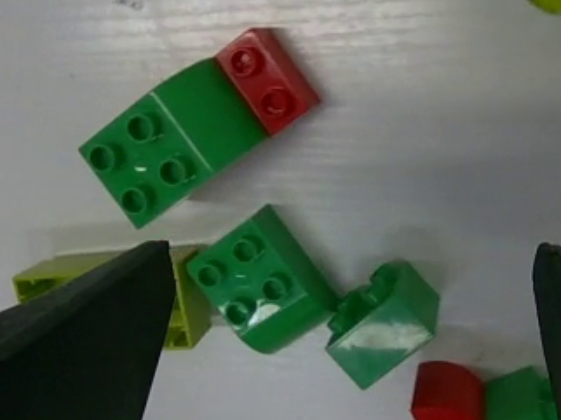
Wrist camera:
1. If a horizontal line sweeps down the photo from its top edge, which would it touch first, the red lego at column 255, row 61 or the green brick at column 260, row 279?
The red lego.
2. For someone facing the camera, would it be right to tell them the red lego at column 255, row 61 is on their left compared to the green lego at column 384, row 323?
No.
3. Reading this image like a line of Arabic text, which would you reach first, the green lego at column 384, row 323 or the green brick at column 260, row 279?
The green lego.
4. If the photo is cropped starting at the lower edge, would the green brick at column 260, row 279 be removed before the red lego at column 255, row 61?
Yes.
